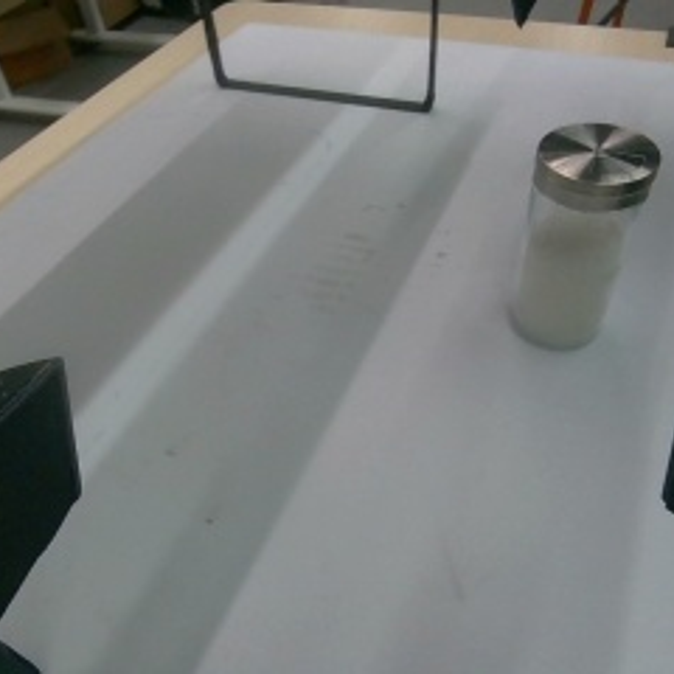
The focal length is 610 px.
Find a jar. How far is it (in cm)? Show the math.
Location: (579, 237)
Opposite edges: (536, 344), (609, 125)
Size in pixels = sqrt((609 - 536)^2 + (344 - 125)^2) = 231 px
Real size: about 9.2 cm
Distance = focal length * real size / size in pixels = 610 * 9.2 / 231 = 24.3 cm
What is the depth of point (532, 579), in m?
0.202
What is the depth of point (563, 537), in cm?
21.0
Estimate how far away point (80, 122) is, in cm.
45.9
